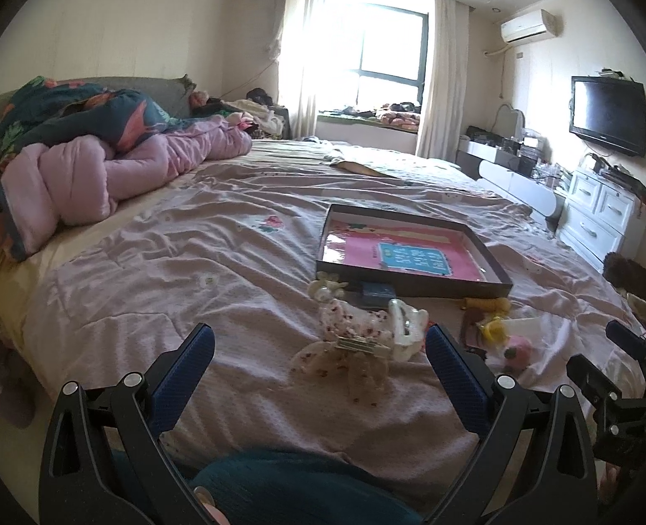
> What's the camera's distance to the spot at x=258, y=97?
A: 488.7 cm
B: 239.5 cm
B
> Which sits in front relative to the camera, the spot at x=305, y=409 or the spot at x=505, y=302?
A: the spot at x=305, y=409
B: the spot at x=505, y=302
A
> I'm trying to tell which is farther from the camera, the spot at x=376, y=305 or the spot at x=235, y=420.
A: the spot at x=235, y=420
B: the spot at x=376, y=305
B
